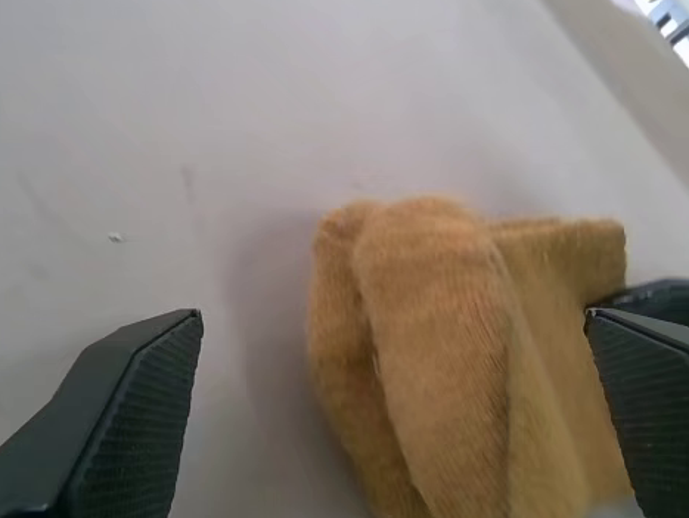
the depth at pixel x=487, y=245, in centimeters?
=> 11.4 cm
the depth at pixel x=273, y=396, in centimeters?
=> 11.7 cm
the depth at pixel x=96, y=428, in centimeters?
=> 6.5 cm
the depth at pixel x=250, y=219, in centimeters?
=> 13.9 cm
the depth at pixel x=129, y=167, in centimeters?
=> 12.8 cm
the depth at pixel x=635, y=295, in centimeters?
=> 19.0 cm
